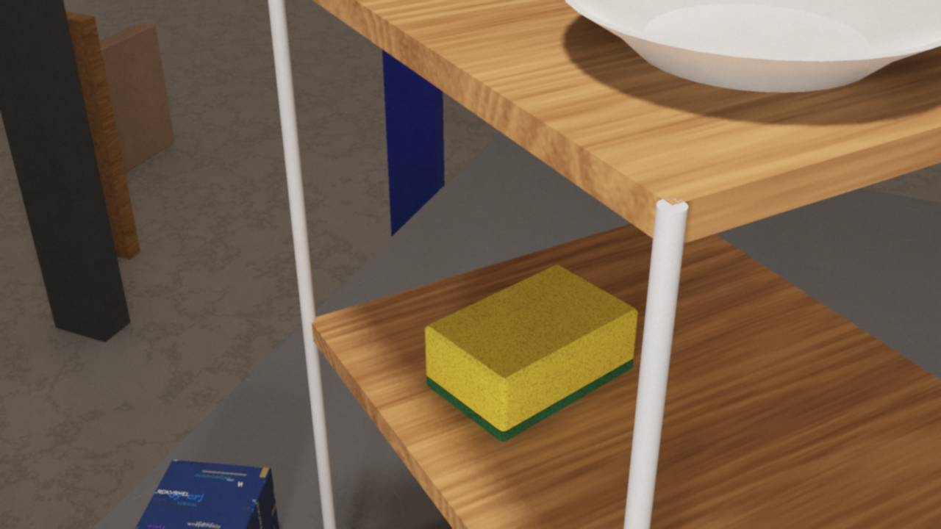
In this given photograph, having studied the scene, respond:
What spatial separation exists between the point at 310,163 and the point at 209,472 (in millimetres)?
2809

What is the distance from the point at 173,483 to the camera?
0.746 metres

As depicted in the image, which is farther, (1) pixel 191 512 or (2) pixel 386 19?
(1) pixel 191 512

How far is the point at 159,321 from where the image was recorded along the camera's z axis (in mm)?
2705

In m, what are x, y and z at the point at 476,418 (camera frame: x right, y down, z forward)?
(0.003, 0.080, 0.545)

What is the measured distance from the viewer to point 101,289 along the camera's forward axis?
256.6 centimetres

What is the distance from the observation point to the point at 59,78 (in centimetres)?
229.4

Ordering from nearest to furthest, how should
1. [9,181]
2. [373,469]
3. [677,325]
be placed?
1. [677,325]
2. [373,469]
3. [9,181]

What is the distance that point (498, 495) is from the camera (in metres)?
0.502

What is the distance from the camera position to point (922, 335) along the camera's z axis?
1.022 m

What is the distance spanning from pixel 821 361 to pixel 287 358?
0.548 meters

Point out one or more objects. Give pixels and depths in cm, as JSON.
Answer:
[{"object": "sponge", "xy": [529, 350], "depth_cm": 53.4}]

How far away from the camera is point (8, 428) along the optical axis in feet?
7.688

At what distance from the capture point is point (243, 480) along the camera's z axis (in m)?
0.749

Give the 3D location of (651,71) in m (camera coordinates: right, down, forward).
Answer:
(0.064, -0.068, 0.367)

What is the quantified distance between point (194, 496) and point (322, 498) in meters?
0.100

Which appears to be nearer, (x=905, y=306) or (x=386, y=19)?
(x=386, y=19)

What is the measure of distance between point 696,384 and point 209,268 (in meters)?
2.504
